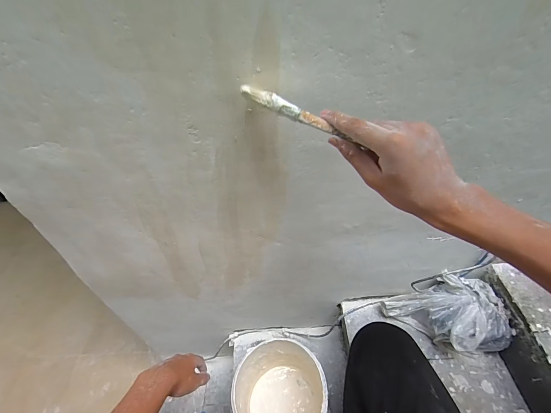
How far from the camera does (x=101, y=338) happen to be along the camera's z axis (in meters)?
1.216

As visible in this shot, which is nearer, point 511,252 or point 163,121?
point 511,252

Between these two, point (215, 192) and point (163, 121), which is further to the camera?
point (215, 192)

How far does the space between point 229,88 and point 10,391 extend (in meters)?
1.510

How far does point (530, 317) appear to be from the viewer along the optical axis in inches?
20.86

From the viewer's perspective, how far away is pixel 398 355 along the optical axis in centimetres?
46.3

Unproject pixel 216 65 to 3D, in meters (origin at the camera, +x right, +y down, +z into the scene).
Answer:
(-0.065, -0.157, 0.317)

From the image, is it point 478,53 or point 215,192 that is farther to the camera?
point 215,192

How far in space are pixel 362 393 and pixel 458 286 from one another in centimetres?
31.2

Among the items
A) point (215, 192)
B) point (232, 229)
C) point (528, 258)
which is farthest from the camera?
point (232, 229)

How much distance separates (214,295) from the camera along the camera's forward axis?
666mm

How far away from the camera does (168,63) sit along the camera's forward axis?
0.316 meters

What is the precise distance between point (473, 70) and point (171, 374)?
55.0cm

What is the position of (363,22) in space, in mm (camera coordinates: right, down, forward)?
(90, -188, 291)

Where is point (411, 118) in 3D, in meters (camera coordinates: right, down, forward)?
(0.173, -0.112, 0.362)

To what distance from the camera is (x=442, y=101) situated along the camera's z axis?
0.353m

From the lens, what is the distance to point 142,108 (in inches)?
13.85

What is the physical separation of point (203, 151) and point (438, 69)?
30.4cm

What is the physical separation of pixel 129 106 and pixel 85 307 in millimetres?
1298

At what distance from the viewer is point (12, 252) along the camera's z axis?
1.655m

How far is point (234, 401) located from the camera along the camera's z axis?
0.547 meters

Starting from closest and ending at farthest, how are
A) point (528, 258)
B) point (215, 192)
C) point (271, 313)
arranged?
1. point (528, 258)
2. point (215, 192)
3. point (271, 313)

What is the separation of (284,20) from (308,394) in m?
0.768
